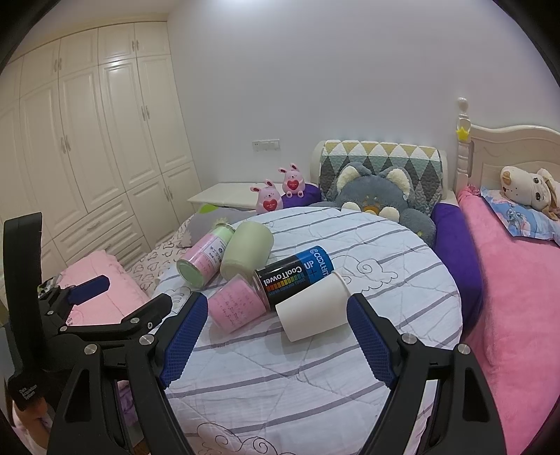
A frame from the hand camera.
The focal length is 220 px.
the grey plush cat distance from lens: 85.5 centimeters
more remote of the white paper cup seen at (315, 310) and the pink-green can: the pink-green can
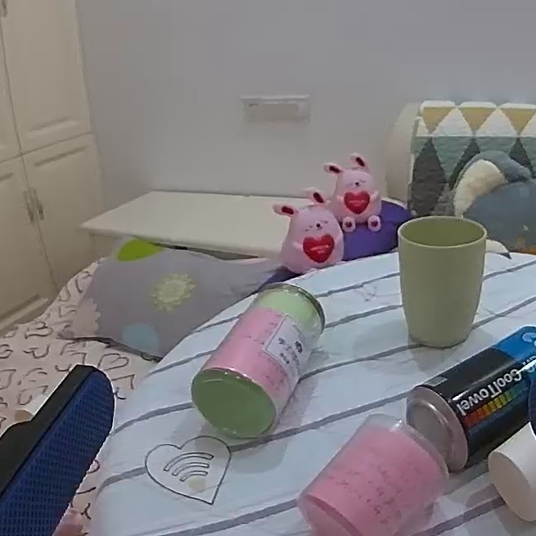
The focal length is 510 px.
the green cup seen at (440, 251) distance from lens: 40.8 centimeters
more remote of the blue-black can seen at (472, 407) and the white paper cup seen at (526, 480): the blue-black can
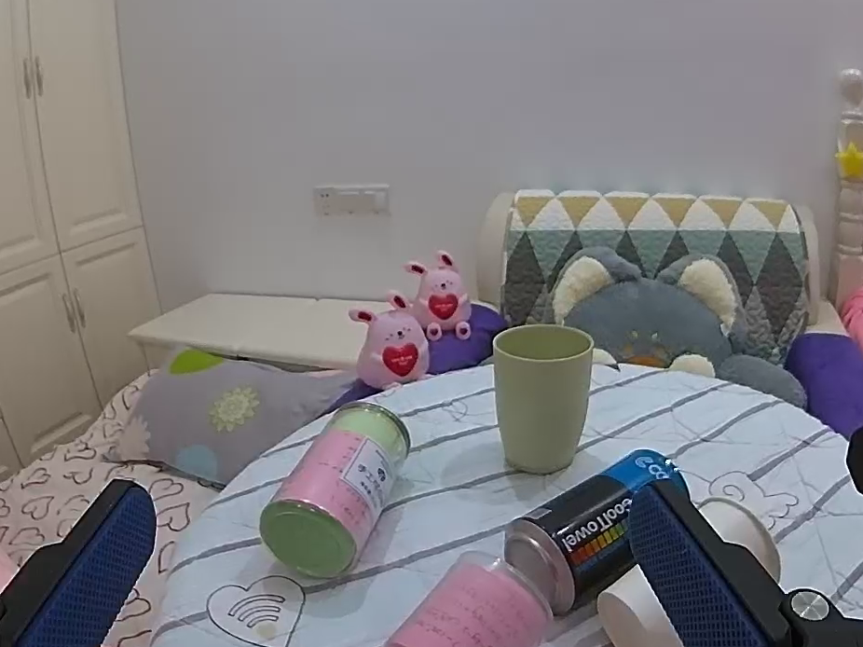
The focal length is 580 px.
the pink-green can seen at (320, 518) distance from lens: 33.0 centimeters
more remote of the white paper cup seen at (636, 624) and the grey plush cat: the grey plush cat
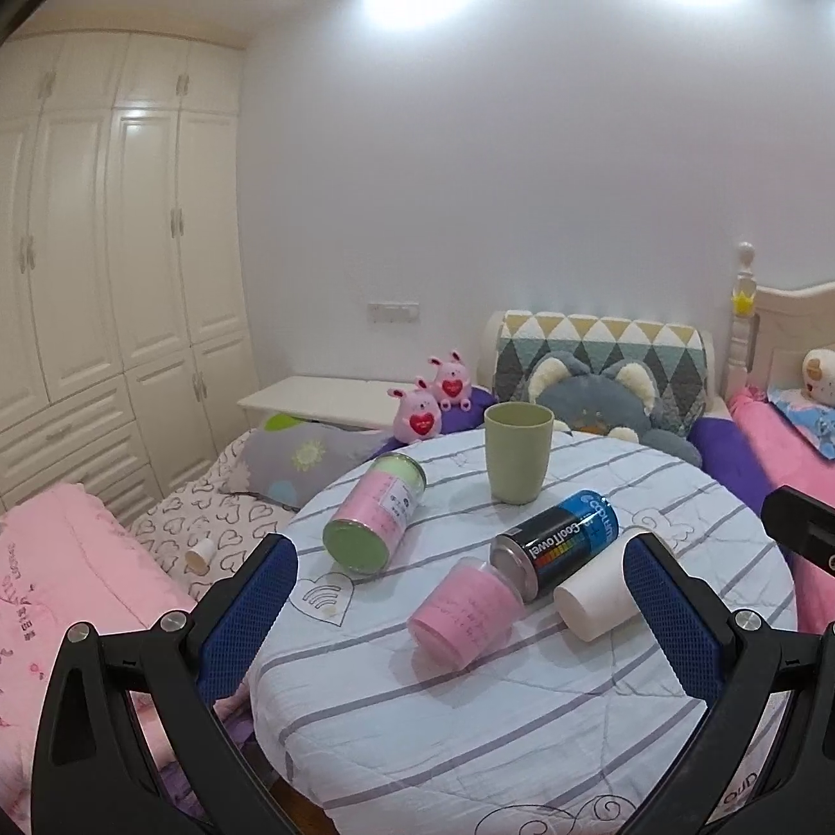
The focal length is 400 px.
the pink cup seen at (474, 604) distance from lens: 25.9 centimeters
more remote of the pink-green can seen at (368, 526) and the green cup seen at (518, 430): the green cup
